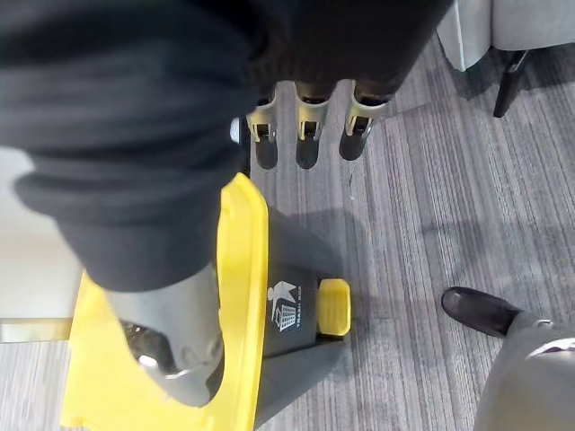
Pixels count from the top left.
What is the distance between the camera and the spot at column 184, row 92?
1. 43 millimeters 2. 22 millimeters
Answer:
1.
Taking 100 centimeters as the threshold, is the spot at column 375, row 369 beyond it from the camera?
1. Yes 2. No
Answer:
2.
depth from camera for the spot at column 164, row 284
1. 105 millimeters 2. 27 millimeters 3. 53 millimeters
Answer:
3.
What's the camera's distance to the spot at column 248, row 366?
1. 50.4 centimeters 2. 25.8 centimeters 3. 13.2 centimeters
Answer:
2.
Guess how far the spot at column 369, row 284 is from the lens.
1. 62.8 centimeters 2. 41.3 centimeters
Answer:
1.
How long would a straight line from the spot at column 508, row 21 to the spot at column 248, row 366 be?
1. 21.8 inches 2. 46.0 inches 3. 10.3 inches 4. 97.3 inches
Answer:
1.
